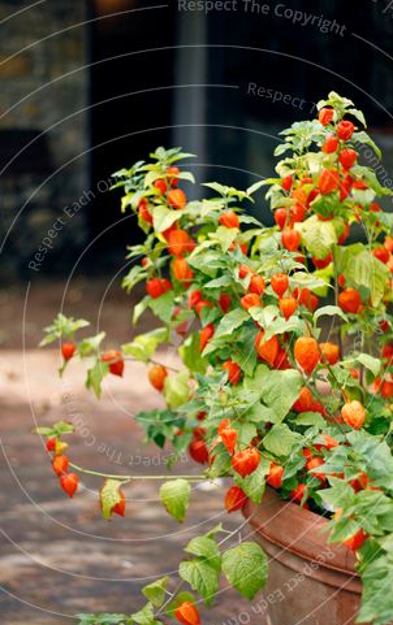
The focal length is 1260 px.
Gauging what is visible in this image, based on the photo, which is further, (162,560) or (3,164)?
(3,164)

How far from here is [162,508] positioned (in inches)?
173

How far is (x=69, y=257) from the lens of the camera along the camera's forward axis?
8691 millimetres

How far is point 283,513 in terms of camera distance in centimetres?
243

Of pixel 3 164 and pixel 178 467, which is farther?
pixel 3 164

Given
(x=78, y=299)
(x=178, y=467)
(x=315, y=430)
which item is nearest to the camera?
(x=315, y=430)

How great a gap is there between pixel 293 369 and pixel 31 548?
184 cm

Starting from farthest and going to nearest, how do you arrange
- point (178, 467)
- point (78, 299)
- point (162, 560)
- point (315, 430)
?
point (78, 299), point (178, 467), point (162, 560), point (315, 430)

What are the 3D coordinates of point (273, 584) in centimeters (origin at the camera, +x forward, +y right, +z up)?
(253, 16, -55)

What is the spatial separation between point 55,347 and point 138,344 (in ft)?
12.9

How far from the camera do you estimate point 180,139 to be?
29.4ft

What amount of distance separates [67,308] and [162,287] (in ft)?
15.6

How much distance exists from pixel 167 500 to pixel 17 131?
632cm

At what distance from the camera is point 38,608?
3.53 m

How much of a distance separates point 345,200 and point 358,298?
201 mm

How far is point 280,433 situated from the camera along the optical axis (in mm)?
2317

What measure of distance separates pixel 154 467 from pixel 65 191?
4015 mm

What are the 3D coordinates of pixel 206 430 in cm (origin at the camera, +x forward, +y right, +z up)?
(272, 2, -26)

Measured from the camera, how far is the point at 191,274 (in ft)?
8.61

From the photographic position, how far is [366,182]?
101 inches

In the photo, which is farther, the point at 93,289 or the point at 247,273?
the point at 93,289

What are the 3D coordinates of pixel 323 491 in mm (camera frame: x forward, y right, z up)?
(2110, 213, -301)

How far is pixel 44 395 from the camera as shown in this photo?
5797mm
